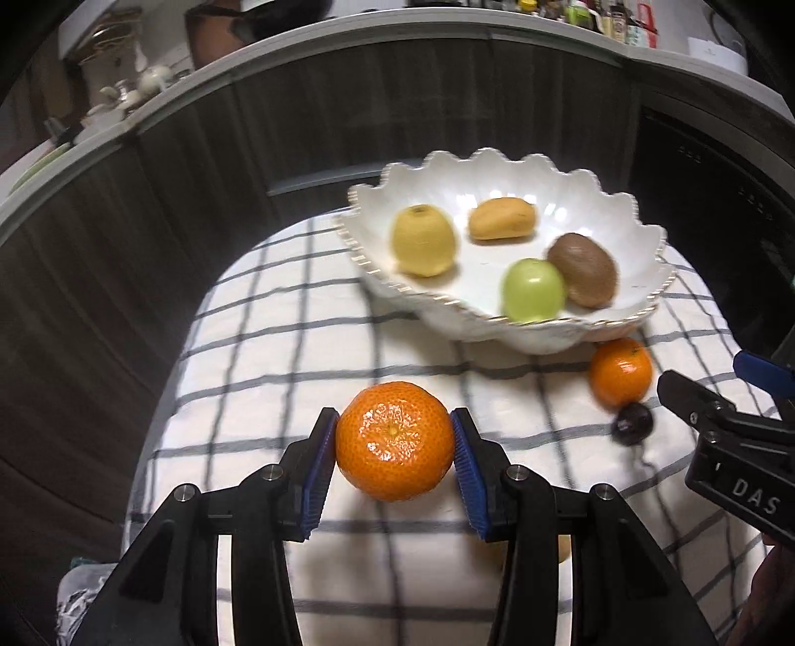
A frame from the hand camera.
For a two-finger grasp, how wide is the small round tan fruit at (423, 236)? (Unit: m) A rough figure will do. 0.05 m
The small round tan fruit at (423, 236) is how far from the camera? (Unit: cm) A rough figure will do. 22 cm
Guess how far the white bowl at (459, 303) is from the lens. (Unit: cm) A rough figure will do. 15 cm
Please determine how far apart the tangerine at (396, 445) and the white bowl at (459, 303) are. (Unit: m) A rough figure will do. 0.08 m
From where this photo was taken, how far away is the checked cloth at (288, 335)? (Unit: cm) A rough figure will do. 25 cm
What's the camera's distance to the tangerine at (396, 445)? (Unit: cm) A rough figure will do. 9 cm
